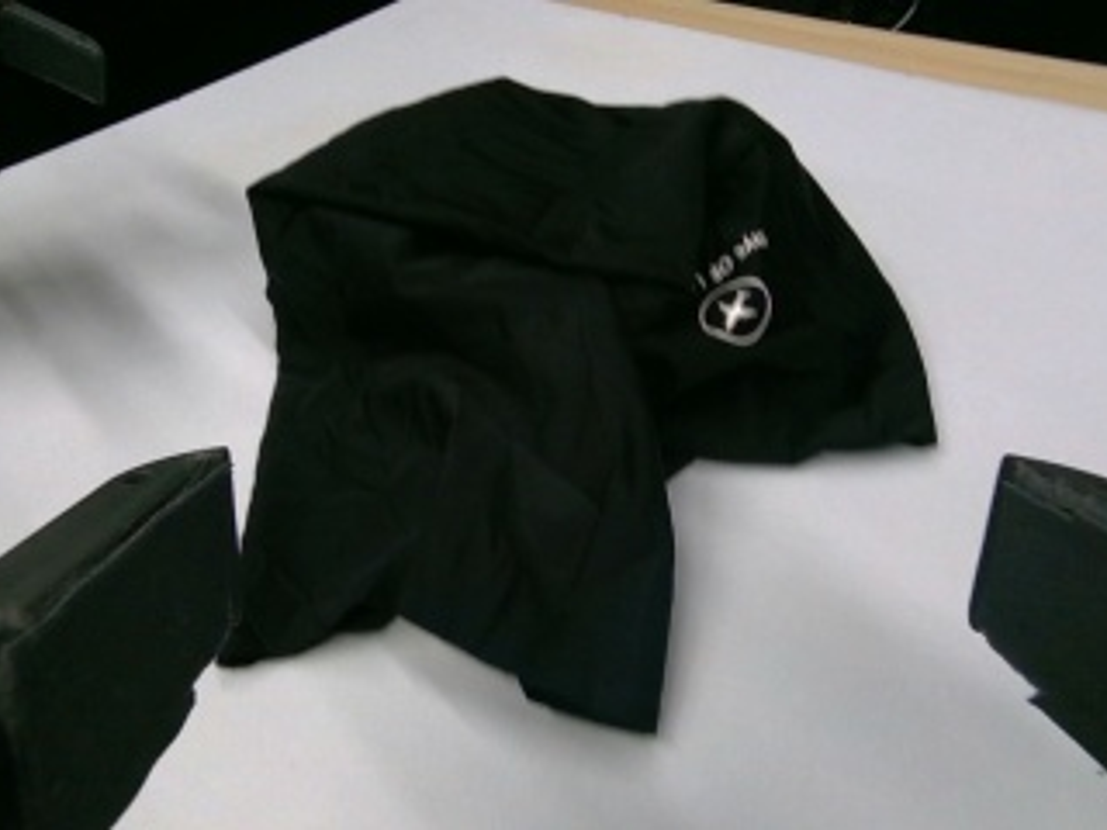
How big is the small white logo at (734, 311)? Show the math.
Actual size: about 2.2 cm
Endpoints: (700, 311), (769, 311)
Size in pixels = 769 - 700 = 69 px
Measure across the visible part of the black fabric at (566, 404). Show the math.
Actual size: about 22.7 cm
Endpoints: (278, 378), (932, 438)
Size in pixels = sqrt((932 - 278)^2 + (438 - 378)^2) = 657 px
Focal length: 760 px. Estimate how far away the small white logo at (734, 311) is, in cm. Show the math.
Distance from the camera = focal length * actual size / size in pixels = 760 * 2.2 / 69 = 24.2 cm
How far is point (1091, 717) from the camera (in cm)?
7.4
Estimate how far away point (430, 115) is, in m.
0.28
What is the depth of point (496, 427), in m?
0.23
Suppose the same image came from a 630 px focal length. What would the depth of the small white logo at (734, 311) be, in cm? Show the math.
Distance from the camera = focal length * actual size / size in pixels = 630 * 2.2 / 69 = 20.1 cm
